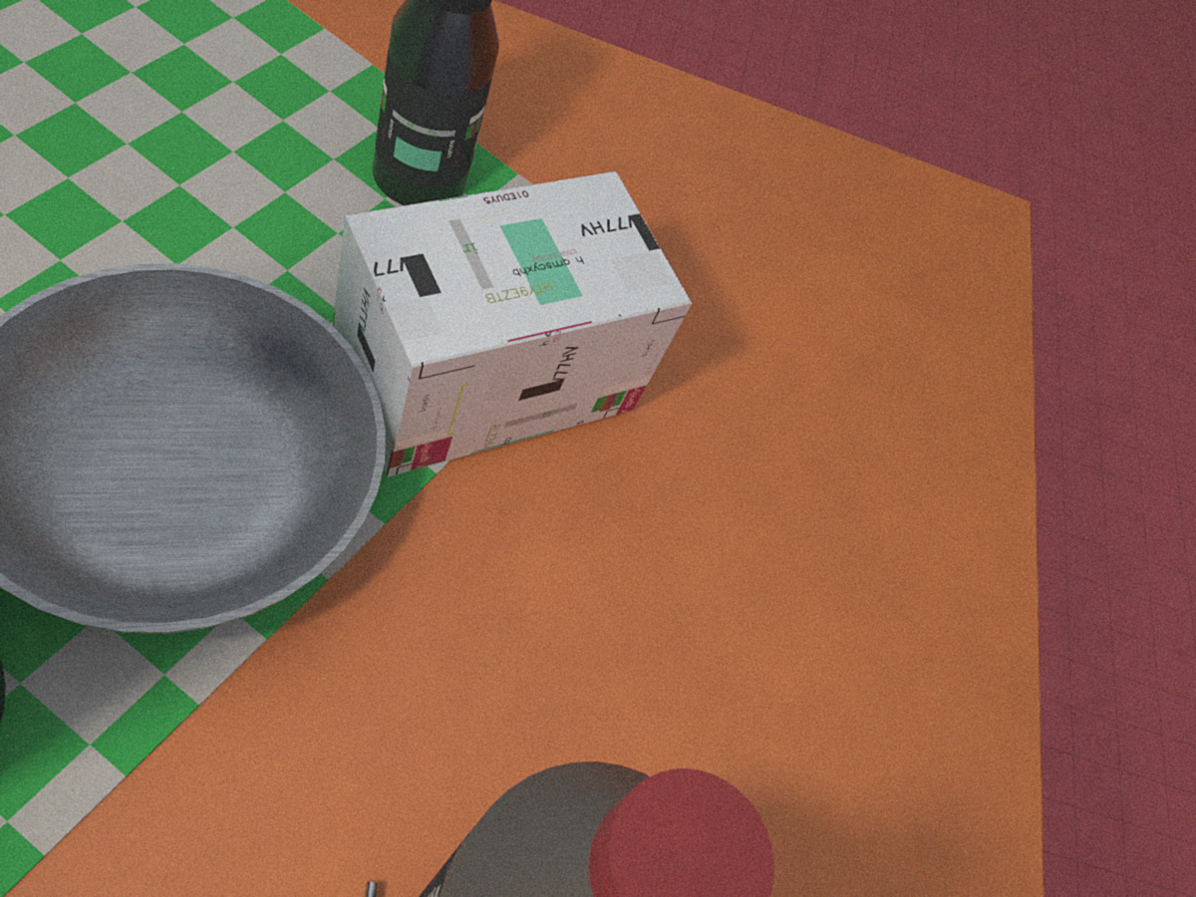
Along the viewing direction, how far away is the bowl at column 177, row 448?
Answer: 0.412 m
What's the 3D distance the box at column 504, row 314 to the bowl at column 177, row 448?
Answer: 0.133 m
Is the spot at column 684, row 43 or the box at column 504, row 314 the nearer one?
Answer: the box at column 504, row 314
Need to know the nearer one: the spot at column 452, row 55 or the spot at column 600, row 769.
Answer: the spot at column 600, row 769
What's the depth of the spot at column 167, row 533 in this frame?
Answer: 0.394 m
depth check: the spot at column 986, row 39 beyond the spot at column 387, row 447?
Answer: yes
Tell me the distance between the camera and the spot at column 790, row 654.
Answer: 0.444 m
